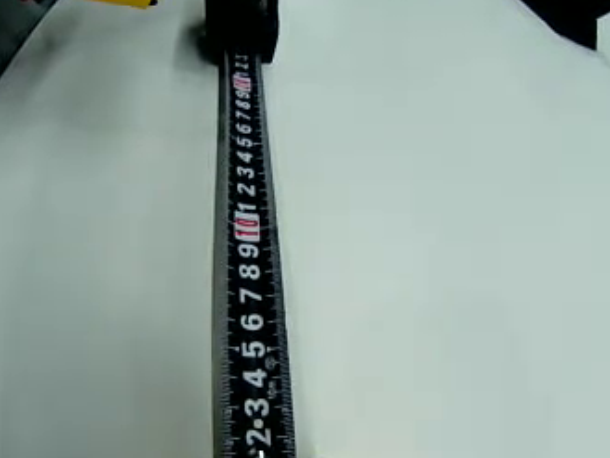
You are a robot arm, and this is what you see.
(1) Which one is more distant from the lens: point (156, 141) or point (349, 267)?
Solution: point (156, 141)
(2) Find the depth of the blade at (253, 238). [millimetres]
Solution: 152 mm
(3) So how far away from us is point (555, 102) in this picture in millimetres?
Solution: 266 mm
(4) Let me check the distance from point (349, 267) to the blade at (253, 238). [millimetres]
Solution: 42 mm
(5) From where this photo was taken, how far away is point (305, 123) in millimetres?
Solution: 208 mm
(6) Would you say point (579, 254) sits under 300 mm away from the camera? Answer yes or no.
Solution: yes
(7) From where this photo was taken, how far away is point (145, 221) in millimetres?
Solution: 166 mm
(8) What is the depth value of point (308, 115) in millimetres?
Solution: 212 mm
